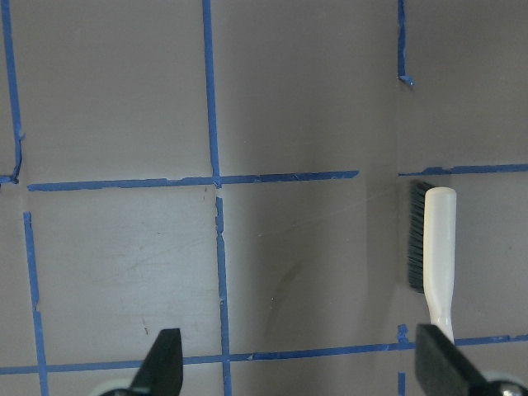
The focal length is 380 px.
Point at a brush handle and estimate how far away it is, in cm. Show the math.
Location: (440, 198)
Endpoints: (423, 263), (454, 264)
Apparent size = sqrt((454 - 423)^2 + (264 - 263)^2) = 31 px
Real size ≈ 3.8 cm
Depth = focal length * real size / apparent size = 380 * 3.8 / 31 = 46.6 cm
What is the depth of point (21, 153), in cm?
47.3
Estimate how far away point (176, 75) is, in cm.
47.4
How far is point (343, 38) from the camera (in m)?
0.480
